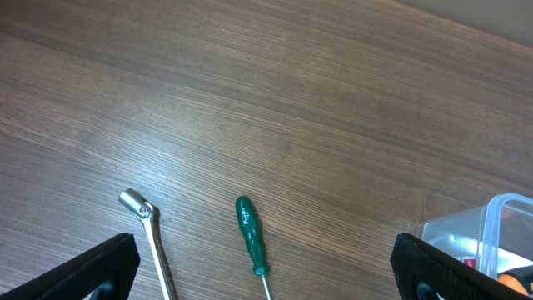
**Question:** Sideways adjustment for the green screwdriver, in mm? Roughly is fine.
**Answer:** left by 19 mm

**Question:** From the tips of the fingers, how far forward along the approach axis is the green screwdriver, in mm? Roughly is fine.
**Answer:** 134 mm

